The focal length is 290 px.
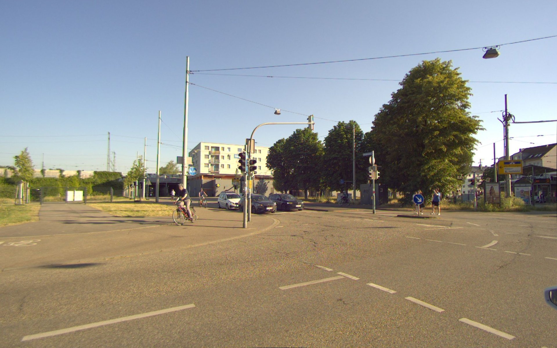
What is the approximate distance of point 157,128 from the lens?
33.1m

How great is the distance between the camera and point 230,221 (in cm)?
1360

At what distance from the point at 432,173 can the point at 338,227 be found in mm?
23274

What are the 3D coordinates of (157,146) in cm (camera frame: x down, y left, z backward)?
(-335, 1423, -3291)

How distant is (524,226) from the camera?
1106 cm

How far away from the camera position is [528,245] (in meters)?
7.48

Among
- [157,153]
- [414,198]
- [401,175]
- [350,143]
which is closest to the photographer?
[414,198]

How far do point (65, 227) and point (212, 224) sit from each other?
18.3ft

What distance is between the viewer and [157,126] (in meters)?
33.1

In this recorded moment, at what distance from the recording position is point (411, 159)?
31.0 metres

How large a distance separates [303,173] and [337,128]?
10.3 metres

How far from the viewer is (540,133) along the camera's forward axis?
24867 mm

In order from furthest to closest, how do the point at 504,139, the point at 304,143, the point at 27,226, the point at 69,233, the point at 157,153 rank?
the point at 304,143, the point at 157,153, the point at 504,139, the point at 27,226, the point at 69,233

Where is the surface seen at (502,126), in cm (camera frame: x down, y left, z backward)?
(-454, -2100, -2711)

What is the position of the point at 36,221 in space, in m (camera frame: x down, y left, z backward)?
(1.95, 10.78, -12.61)

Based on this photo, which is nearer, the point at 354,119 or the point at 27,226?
the point at 27,226

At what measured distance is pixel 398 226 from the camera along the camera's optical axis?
37.6 ft

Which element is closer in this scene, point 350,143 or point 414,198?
point 414,198

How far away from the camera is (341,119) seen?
51.2 meters

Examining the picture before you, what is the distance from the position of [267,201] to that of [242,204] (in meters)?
8.91

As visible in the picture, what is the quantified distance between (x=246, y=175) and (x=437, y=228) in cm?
927

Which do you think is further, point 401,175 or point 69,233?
point 401,175

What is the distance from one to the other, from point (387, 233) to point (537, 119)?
24387mm
